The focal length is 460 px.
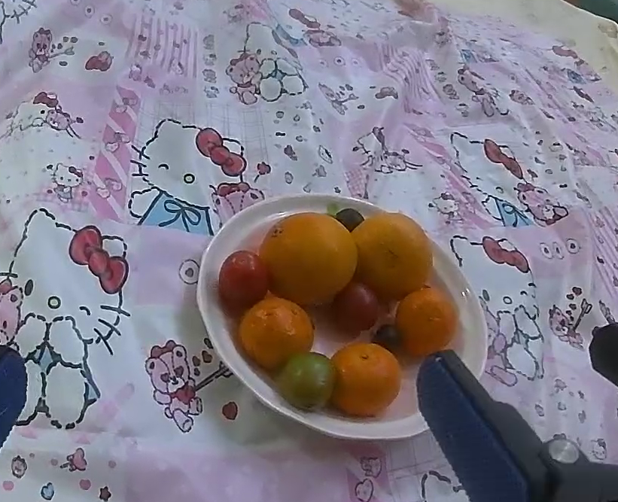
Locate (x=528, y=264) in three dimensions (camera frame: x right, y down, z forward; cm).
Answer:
(19.5, 1.4, 37.9)

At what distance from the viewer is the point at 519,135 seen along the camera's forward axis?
533mm

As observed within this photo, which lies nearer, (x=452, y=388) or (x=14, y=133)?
(x=452, y=388)

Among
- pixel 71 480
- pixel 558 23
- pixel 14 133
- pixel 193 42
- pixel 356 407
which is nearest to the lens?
pixel 71 480

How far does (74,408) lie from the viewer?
20.0 centimetres

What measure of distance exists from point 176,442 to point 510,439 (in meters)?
0.187

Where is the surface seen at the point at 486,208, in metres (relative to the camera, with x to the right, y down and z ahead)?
(0.174, -0.039, 0.428)

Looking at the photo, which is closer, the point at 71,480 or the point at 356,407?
the point at 71,480

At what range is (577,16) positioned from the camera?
94.9 centimetres

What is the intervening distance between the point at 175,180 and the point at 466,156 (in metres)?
0.312

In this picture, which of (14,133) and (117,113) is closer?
(14,133)

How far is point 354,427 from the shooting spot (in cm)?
23.7

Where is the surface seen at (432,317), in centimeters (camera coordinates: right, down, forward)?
(8.1, 4.3, 29.2)

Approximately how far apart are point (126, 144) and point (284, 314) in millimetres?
200

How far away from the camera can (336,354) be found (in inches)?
10.51

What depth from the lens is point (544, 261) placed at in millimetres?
394

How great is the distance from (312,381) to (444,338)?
0.103 metres

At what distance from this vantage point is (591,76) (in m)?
0.774

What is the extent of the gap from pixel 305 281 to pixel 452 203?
19.7 cm

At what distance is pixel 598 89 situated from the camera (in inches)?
29.68

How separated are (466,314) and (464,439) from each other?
0.806 feet

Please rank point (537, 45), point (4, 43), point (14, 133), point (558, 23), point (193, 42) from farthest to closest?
1. point (558, 23)
2. point (537, 45)
3. point (193, 42)
4. point (4, 43)
5. point (14, 133)

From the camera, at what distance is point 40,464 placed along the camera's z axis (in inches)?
7.02
